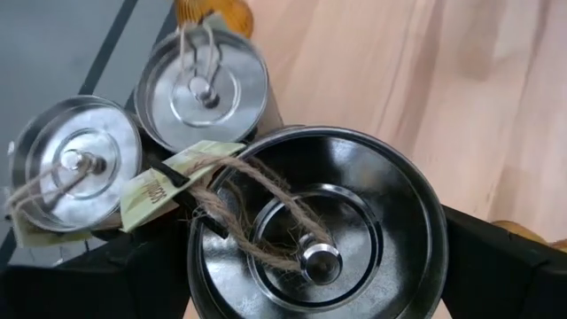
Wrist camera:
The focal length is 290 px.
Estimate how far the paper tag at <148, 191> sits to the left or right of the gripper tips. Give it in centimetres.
left 5.0
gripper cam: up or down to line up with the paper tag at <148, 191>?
up
